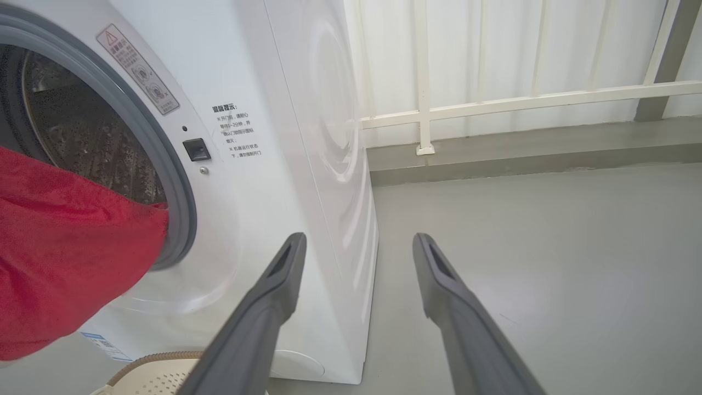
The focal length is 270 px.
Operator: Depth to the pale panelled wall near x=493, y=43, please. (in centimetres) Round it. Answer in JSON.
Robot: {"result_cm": 96}
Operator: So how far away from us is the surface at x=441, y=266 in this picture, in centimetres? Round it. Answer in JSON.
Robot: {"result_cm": 9}
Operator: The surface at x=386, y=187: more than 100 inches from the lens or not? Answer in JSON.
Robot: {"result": false}
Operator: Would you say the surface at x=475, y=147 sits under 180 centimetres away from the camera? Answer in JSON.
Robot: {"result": true}
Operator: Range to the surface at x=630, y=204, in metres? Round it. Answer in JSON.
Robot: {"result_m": 0.77}
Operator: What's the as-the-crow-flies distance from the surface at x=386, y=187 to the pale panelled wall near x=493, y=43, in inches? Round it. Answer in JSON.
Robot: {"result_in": 26}
